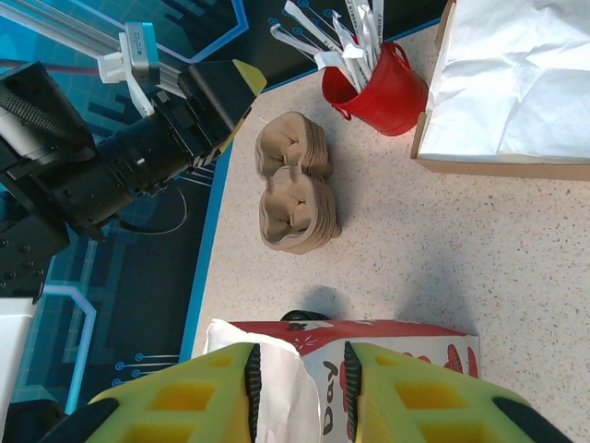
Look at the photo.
Prompt: Measure the straight-line distance from the surface at x=446, y=169 to the surface at x=449, y=213. Answer in cm. Number only.
Response: 5

Prompt: I want to know how far the surface at x=47, y=220 is from the camera. Answer in cm. Number only.
Response: 27

Prompt: The surface at x=299, y=51 is less than 100 cm from camera, true? Answer yes or no.
Response: yes

Prompt: Work out how far the surface at x=230, y=308 is from the camera's viewpoint. Answer in cm. Number only.
Response: 74

Prompt: Camera distance of the surface at x=537, y=89, in cm? Number only.
Response: 35

